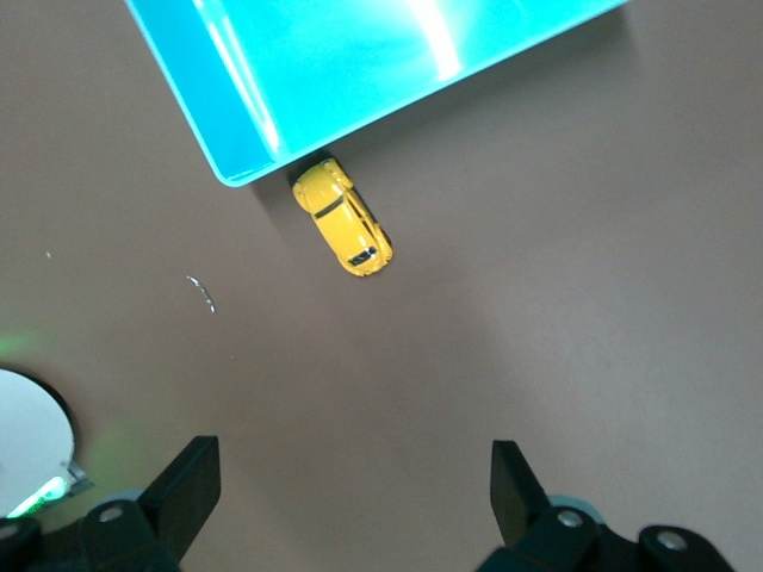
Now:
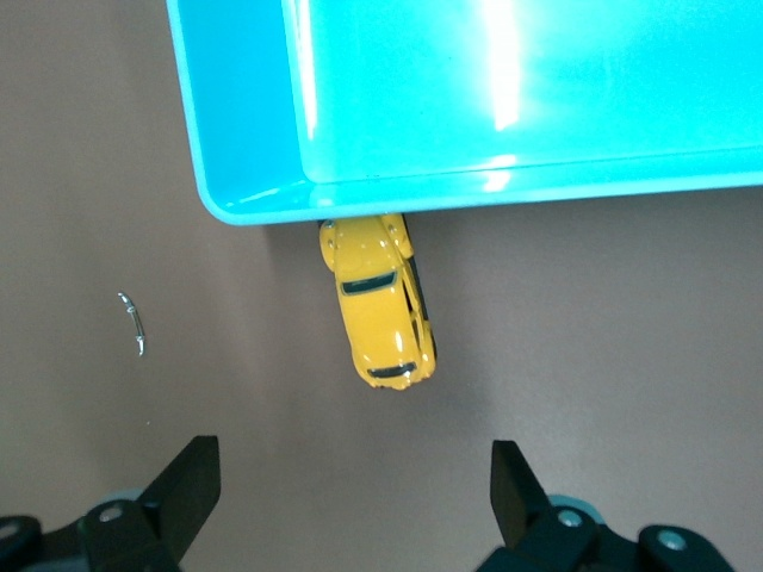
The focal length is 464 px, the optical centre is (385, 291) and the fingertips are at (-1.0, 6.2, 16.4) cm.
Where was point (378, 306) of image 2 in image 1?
[338, 219]
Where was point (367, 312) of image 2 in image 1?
[333, 225]
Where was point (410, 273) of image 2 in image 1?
[354, 195]
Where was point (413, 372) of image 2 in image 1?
[376, 254]
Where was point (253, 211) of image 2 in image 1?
[244, 175]
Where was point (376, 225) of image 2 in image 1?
[322, 173]
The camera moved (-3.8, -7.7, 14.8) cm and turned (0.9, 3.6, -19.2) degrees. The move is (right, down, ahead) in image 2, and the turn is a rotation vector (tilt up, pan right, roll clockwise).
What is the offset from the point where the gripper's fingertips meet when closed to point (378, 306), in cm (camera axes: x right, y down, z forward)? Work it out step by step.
In image 1: (338, 219)
Lens distortion: small
Without the rotation = (338, 219) rotated by (-0.9, -3.6, 19.2) degrees = (334, 210)
Shift in y = 210 - 306 = -96 px
Pixels from centre = 210 - 291 = -81 px
Depth = (focal length * move down - pixels from centre * move ahead) / shift = (464 * (-7.7) - (-81) * 14.8) / (-96) = (-3572.8 - (-1198.8)) / (-96) = -2374 / (-96) = 24.7 cm
Right of the camera = (x - centre x) * depth / focal length = (378 - 385) * 24.7 / 464 = -0.4 cm
Down from the camera = (y - centre y) * depth / focal length = (306 - 291) * 24.7 / 464 = 0.8 cm
Offset = (right, down, depth) - fingertips = (-0.4, 0.8, 24.7) - (-1.0, 6.2, 16.4) = (0.6, -5.4, 8.3) cm
Between the fingers? no
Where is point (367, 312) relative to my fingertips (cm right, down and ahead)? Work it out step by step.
In image 1: (333, 225)
Lens distortion: small
Without the rotation = (333, 225) rotated by (-0.9, -3.6, 19.2) degrees = (328, 213)
Shift in y = 213 - 312 = -99 px
Pixels from centre = 213 - 291 = -78 px
Depth = (focal length * move down - pixels from centre * move ahead) / shift = (464 * (-7.7) - (-78) * 14.8) / (-99) = (-3572.8 - (-1154.4)) / (-99) = -2418.4 / (-99) = 24.4 cm
Right of the camera = (x - centre x) * depth / focal length = (367 - 385) * 24.4 / 464 = -0.9 cm
Down from the camera = (y - centre y) * depth / focal length = (312 - 291) * 24.4 / 464 = 1.1 cm
Offset = (right, down, depth) - fingertips = (-0.9, 1.1, 24.4) - (-1.0, 6.2, 16.4) = (0.1, -5.1, 8.0) cm
Between the fingers? no
